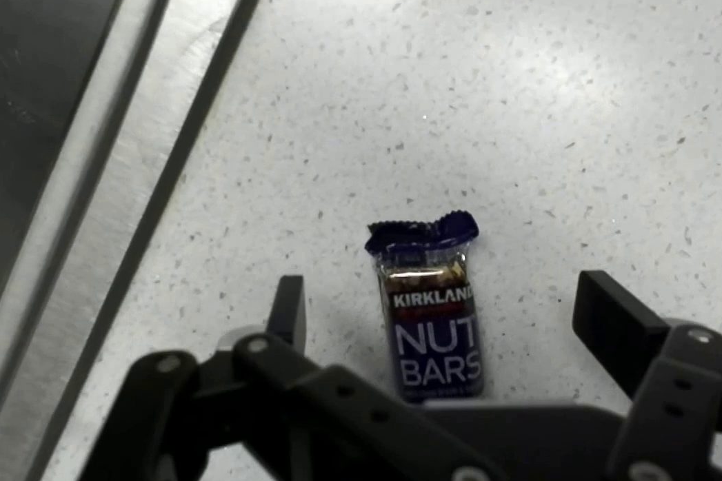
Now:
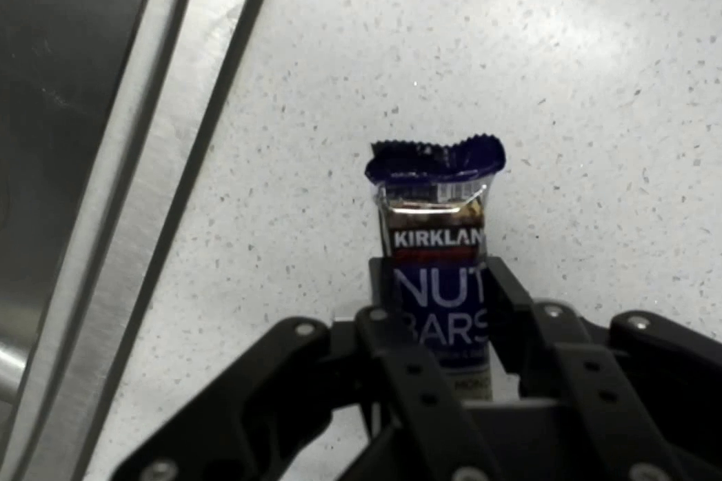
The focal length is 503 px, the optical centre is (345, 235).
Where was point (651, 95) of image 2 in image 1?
[697, 144]
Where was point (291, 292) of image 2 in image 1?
hidden
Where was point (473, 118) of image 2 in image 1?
[490, 160]
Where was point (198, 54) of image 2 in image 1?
[173, 69]
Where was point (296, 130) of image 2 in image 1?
[284, 163]
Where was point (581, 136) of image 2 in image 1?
[614, 187]
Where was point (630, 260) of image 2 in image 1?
hidden
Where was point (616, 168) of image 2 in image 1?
[653, 226]
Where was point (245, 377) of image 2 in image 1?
on the gripper
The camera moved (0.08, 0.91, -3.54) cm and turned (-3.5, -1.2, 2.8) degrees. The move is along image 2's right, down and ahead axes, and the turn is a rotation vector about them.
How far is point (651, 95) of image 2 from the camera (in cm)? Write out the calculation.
Match in image 1: (697, 144)
Lens distortion: small
Without the rotation = (697, 144) rotated by (3.5, 1.2, -2.8) degrees = (712, 92)
Parallax in x = 712 - 651 = 61 px
Pixels from centre = 712 - 345 = 367 px
Depth = (focal length * move right - pixels from centre * move ahead) / parallax = (503 * 0.08 - 367 * (-3.54)) / 61 = (40.24 - (-1299.18)) / 61 = 1339.42 / 61 = 22.0 cm
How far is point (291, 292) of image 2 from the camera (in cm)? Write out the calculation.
Match in image 1: hidden, so can't triangulate
Estimated depth ~ 25.3 cm
